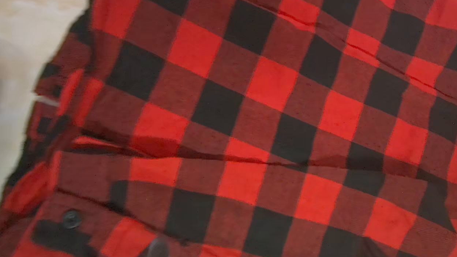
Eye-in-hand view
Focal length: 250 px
Q1. If the robot turned its wrist camera as little as possible so that the plaid shirt at pixel (299, 103) just slipped out of view, would it turn left or right?
A1. left

Q2. As the camera sees it, are both 'the gripper isn't right of the black button at pixel (72, 218)' and 'the black button at pixel (72, 218) isn't left of the gripper' true?
A2. no

